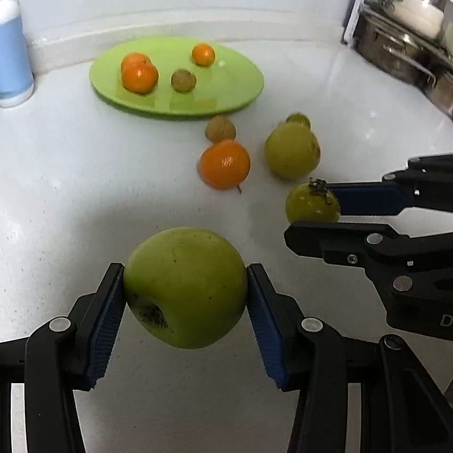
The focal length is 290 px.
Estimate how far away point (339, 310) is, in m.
0.176
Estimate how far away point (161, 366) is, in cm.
14.8
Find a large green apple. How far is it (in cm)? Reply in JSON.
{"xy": [186, 286], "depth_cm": 9.2}
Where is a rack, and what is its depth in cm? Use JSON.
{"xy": [352, 19], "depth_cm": 52.9}
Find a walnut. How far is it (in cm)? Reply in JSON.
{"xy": [220, 129], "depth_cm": 26.3}
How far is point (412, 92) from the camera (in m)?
0.485
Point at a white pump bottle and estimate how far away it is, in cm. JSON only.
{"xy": [3, 37], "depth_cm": 23.2}
